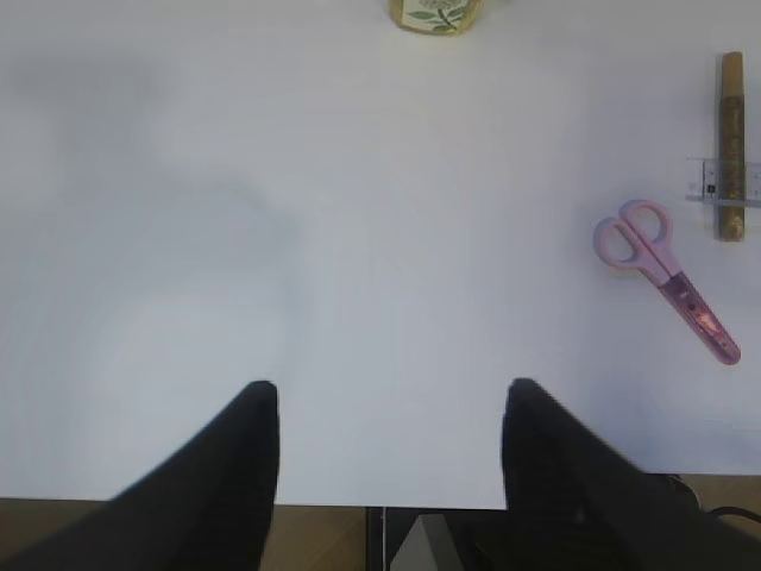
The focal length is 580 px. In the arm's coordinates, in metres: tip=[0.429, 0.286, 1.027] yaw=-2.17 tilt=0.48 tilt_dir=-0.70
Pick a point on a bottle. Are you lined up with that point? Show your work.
Bottle: at (429, 17)
Going straight down, the gripper lands at: (364, 360)
Gap right in the picture ~ 0.039 m
Gap up in the picture ~ 0.220 m
Picture right, in the arm's axes = (cos(yaw), sin(yaw)) = (cos(-2.17), sin(-2.17)) = (-0.564, -0.826)
Picture up, in the arm's axes = (-sin(yaw), cos(yaw)) = (0.826, -0.564)
Move = gap right * picture right + gap up * picture up = 0.039 * (-0.564, -0.826) + 0.220 * (0.826, -0.564) = (0.160, -0.156) m
Target = tip + move = (0.429, 0.286) + (0.160, -0.156) = (0.589, 0.130) m
Length of the move = sqrt(0.160**2 + (-0.156)**2) = 0.223 m
Lined up (within 0.02 m)? 0.223 >= 0.02, so no
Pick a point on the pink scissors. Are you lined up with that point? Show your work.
Pink scissors: at (651, 258)
Going straight down, the gripper lands at: (364, 360)
Gap right in the picture ~ 0.189 m
Gap up in the picture ~ 0.069 m
Picture right, in the arm's axes = (cos(yaw), sin(yaw)) = (cos(-2.17), sin(-2.17)) = (-0.564, -0.826)
Picture up, in the arm's axes = (-sin(yaw), cos(yaw)) = (0.826, -0.564)
Move = gap right * picture right + gap up * picture up = 0.189 * (-0.564, -0.826) + 0.069 * (0.826, -0.564) = (-0.050, -0.195) m
Target = tip + move = (0.429, 0.286) + (-0.050, -0.195) = (0.379, 0.091) m
Length of the move = sqrt((-0.050)**2 + (-0.195)**2) = 0.201 m
Lined up (within 0.02 m)? 0.201 >= 0.02, so no
